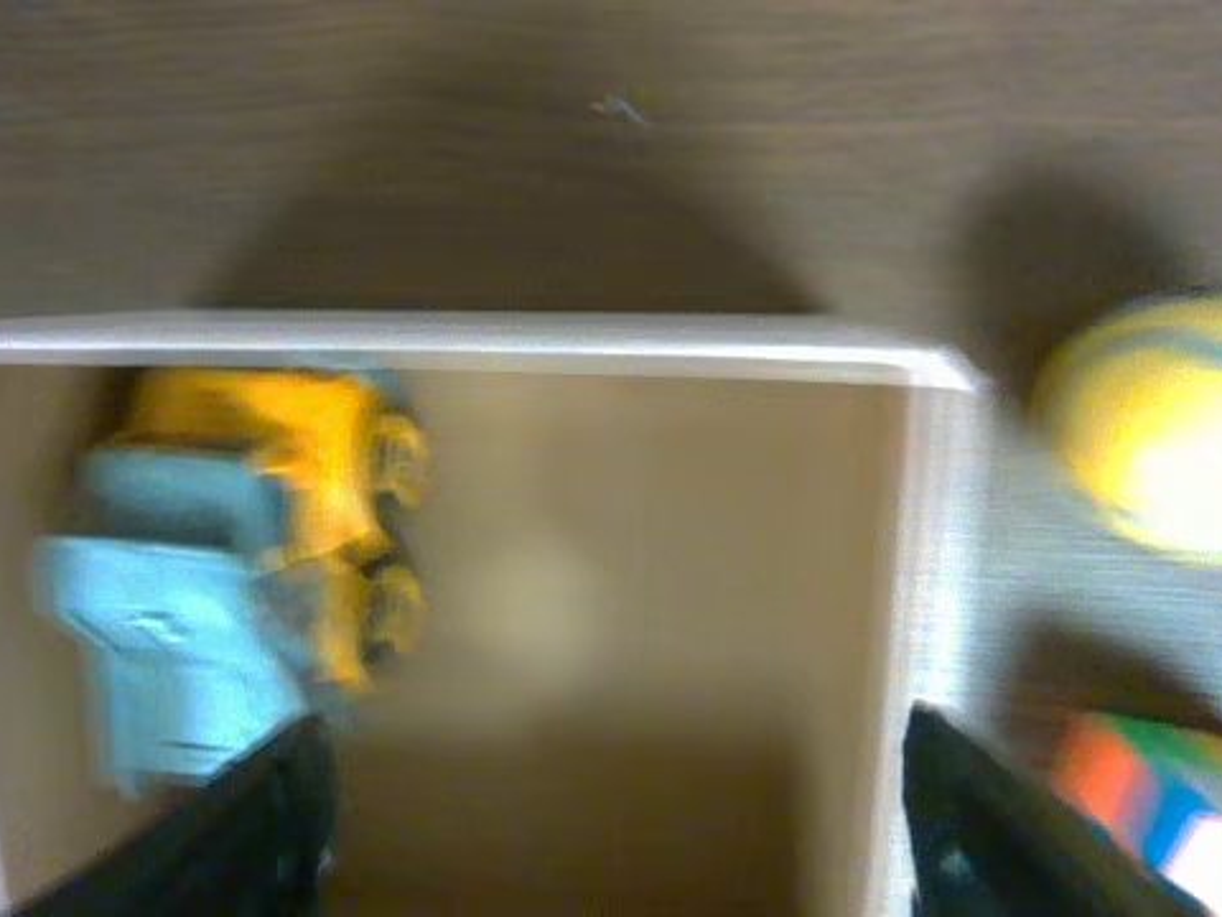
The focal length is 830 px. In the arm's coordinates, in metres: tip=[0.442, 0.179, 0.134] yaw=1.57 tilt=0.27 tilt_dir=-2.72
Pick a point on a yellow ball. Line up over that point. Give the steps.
Yellow ball: pixel (1218, 406)
Where the gripper would land: (655, 490)
Offset right in the picture: about 0.113 m
Offset up in the picture: about 0.033 m
Picture right, in the arm's axes = (cos(yaw), sin(yaw)) = (cos(1.57), sin(1.57)) = (0.001, 1.000)
Picture up, in the arm's axes = (-sin(yaw), cos(yaw)) = (-1.000, 0.001)
Move = offset right * picture right + offset up * picture up = 0.113 * (0.001, 1.000) + 0.033 * (-1.000, 0.001) = (-0.033, 0.113) m
New position = tip + move = (0.442, 0.179) + (-0.033, 0.113) = (0.409, 0.292) m
Distance to move = sqrt((-0.033)^2 + 0.113^2) = 0.118 m
Already lined up (within 0.02 m)? 0.118 >= 0.02, so no
